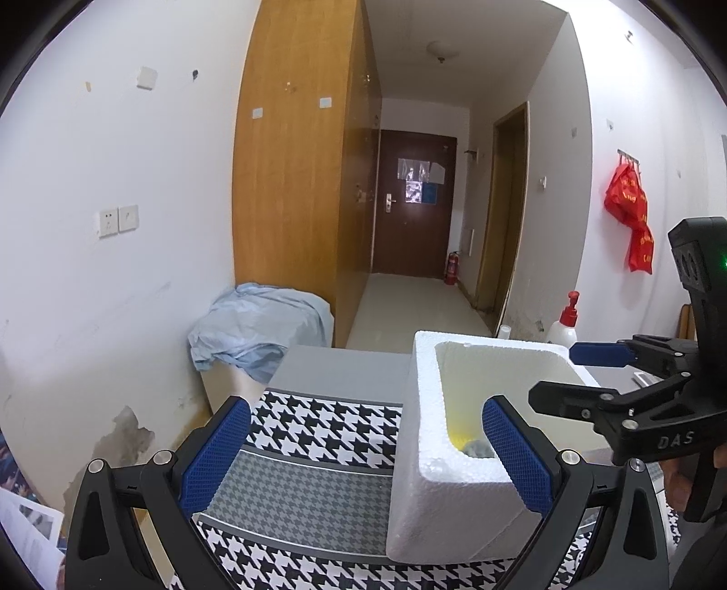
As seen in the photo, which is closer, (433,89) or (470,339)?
(470,339)

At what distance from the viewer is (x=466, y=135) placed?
3060 millimetres

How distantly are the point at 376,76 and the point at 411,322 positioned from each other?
261.8 cm

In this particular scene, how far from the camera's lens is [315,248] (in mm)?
1357

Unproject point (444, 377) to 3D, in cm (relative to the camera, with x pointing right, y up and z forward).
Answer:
(8.0, -6.3, 27.3)

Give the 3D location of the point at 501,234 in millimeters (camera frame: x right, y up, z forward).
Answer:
(1362, 815, 2489)

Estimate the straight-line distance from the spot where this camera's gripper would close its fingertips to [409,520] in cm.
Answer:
9.8

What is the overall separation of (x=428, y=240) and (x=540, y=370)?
368.8cm

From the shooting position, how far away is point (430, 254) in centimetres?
378.3

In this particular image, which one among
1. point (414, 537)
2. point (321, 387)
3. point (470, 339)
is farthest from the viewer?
point (321, 387)

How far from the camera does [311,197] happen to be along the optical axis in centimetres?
125.5

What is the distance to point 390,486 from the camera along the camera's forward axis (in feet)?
0.90

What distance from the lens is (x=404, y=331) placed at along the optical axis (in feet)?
7.65

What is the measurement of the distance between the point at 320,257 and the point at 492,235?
196.1 centimetres

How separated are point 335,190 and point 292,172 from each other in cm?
23.8

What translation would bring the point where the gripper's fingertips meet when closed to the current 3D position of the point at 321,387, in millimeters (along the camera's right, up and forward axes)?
(-71, -82, 307)

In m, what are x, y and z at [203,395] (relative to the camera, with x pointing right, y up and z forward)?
(-0.811, -0.400, 1.190)

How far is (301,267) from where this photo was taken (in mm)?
1404

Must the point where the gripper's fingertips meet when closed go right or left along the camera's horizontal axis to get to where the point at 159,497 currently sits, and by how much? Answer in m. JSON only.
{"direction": "left", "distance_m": 0.058}

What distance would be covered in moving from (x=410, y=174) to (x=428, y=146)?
495 mm

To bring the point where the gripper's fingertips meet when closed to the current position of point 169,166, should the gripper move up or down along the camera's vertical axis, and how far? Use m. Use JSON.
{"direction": "up", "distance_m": 0.608}

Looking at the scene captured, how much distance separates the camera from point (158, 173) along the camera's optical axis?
0.72 meters

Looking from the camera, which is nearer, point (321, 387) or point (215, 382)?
point (321, 387)

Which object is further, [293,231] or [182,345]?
[293,231]

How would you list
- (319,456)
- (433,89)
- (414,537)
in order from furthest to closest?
1. (433,89)
2. (319,456)
3. (414,537)

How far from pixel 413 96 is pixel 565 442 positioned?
4.05 m

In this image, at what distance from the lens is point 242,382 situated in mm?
1056
